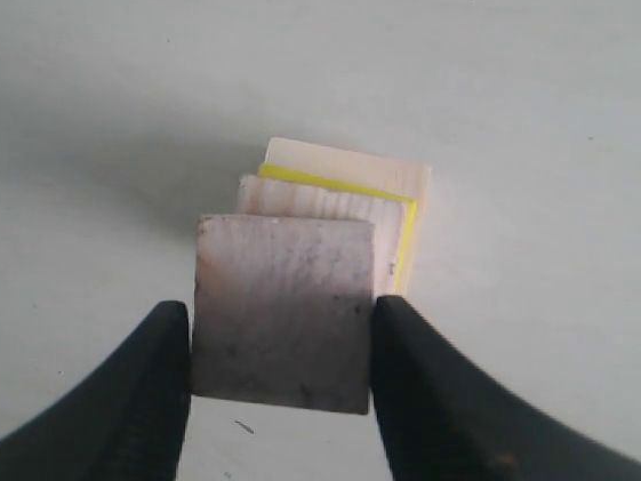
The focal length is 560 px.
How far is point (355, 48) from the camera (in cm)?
34.7
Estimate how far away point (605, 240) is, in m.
0.314
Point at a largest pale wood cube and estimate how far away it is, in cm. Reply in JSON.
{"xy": [283, 283], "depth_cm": 11.1}
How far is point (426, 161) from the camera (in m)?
0.336
